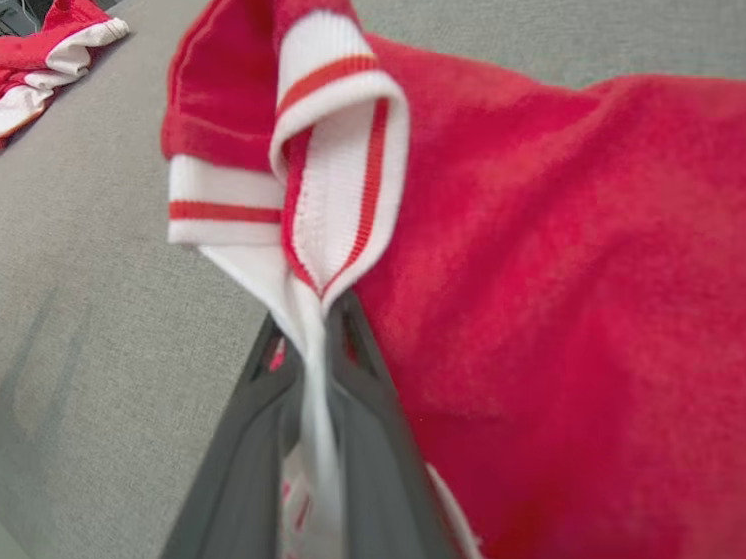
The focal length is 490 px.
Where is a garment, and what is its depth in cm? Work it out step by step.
Pixel: (22, 67)
Edge pixels: (3, 36), (55, 93)
Span in pixels = sqrt((55 - 3)^2 + (93 - 36)^2) = 77 px
Actual span: about 7.9 cm
Depth = focal length * actual span / span in pixels = 490 * 7.9 / 77 = 50.3 cm
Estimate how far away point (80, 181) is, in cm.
36.5
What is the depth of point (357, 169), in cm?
9.0
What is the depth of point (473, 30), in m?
0.24
